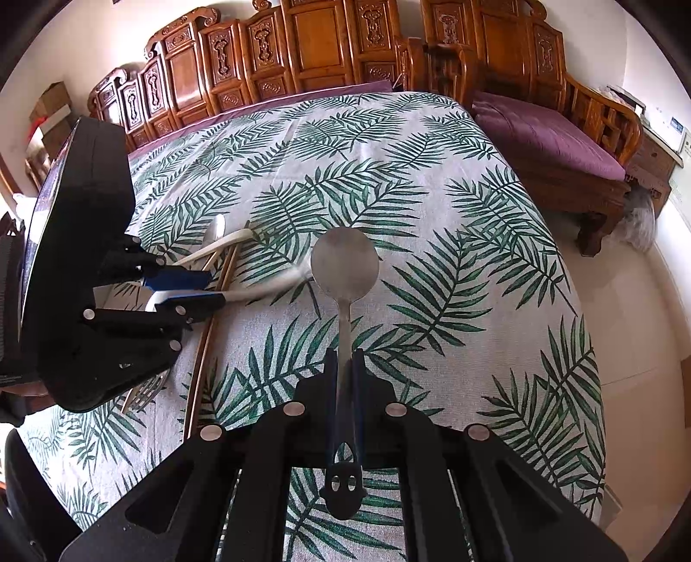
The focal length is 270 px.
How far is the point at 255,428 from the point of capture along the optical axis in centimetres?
6.9

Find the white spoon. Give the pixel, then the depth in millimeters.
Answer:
(259,292), 203 millimeters

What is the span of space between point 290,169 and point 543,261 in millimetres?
295

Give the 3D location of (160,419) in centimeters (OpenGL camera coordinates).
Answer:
(-14.1, -9.8, -15.1)

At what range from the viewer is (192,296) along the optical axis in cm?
16.1

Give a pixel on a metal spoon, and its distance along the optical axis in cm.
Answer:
(344, 264), 16.0 cm

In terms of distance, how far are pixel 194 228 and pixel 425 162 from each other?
0.280m

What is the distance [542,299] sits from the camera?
166 mm

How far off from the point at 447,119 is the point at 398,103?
0.106 metres

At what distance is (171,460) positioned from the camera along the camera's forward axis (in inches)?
1.95

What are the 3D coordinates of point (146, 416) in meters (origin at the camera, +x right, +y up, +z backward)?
(-0.159, -0.100, -0.153)

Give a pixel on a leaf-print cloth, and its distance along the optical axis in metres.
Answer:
(432, 208), 0.231 metres

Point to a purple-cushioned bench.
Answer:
(549, 134)

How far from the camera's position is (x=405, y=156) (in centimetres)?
28.8

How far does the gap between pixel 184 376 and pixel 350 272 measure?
147mm

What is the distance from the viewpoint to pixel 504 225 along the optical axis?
0.211 m

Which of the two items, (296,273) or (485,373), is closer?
(485,373)

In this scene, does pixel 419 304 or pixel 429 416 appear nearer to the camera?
pixel 429 416

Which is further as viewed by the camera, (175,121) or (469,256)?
(175,121)

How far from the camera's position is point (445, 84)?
56.6 cm

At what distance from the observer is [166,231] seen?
0.913 feet

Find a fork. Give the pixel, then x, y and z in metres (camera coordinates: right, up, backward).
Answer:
(147, 391), at (-0.162, -0.083, -0.164)
